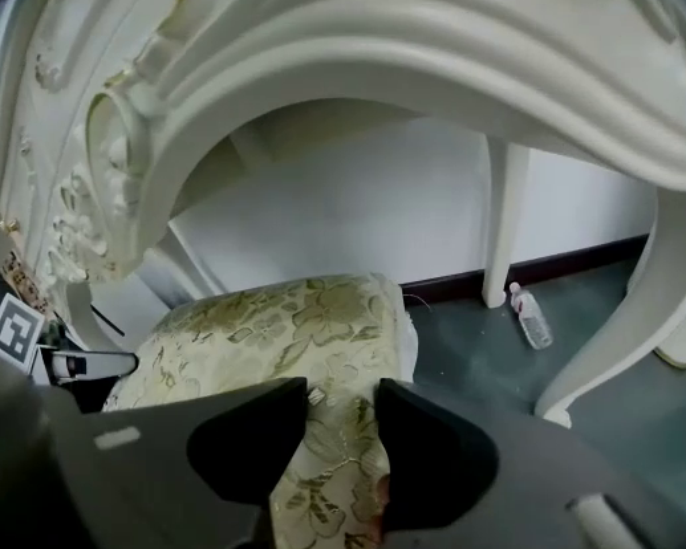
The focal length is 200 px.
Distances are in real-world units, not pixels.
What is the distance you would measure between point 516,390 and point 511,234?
367 mm

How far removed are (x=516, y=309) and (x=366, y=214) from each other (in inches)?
20.44

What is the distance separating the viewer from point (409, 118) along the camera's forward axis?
347mm

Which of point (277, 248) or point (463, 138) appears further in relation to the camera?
point (277, 248)

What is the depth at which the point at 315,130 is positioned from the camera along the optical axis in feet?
1.25

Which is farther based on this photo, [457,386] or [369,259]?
[369,259]

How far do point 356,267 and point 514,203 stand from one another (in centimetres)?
42.3

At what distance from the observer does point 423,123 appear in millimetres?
349

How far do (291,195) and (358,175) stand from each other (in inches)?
6.68

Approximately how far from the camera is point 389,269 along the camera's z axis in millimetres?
581

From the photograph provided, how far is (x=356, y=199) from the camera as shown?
0.47 meters

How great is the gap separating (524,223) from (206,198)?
34.75 inches

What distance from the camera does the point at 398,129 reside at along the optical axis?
1.193 ft

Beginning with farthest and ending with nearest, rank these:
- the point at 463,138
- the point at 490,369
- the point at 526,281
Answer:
the point at 526,281
the point at 490,369
the point at 463,138

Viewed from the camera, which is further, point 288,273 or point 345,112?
point 288,273

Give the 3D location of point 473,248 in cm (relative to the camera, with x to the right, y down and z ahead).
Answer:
(36.5, -7.7, 50.9)

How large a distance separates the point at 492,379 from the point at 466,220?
1.329 ft

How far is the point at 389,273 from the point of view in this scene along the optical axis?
589 millimetres

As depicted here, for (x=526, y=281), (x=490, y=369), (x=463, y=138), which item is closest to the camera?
(x=463, y=138)

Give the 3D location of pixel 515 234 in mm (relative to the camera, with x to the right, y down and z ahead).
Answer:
(387, -97, 370)

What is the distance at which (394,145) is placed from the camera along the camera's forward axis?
1.263ft

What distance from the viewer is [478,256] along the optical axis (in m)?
0.52

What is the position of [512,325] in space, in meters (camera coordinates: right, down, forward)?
(0.493, 0.141, 0.470)
